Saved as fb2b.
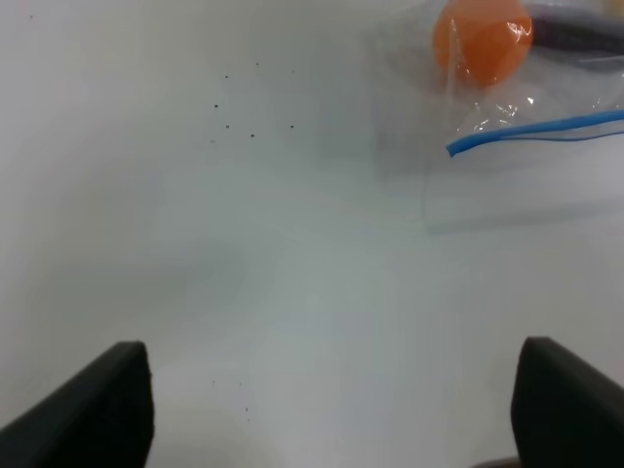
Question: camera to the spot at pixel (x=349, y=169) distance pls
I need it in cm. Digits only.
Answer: 42.7

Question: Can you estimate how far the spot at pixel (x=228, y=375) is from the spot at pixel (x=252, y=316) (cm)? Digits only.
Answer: 4.0

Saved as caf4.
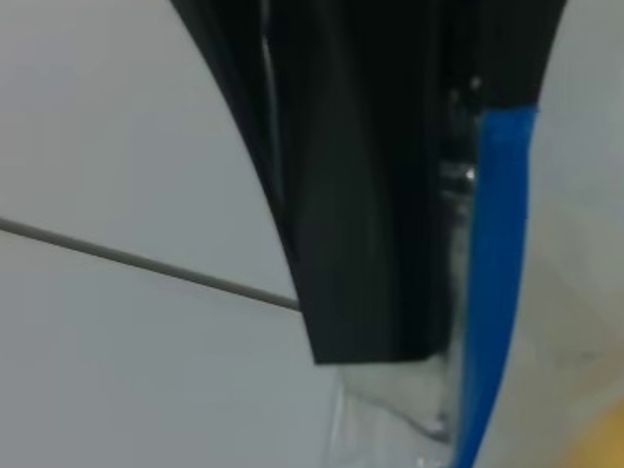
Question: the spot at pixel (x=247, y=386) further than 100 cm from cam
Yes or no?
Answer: No.

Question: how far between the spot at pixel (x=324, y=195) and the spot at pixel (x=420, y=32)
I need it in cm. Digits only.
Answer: 3.3

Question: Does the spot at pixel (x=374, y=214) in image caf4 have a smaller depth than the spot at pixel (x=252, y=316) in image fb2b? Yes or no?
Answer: Yes.

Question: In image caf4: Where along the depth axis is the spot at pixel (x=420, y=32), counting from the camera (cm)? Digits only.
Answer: 15.8

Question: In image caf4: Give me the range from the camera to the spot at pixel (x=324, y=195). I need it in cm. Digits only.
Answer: 17.5

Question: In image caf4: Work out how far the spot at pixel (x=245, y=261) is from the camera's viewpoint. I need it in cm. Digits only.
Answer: 56.1

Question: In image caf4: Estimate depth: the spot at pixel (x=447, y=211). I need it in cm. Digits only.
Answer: 17.0

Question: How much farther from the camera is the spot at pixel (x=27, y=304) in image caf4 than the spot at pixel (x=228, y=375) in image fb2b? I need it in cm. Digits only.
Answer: 17.4

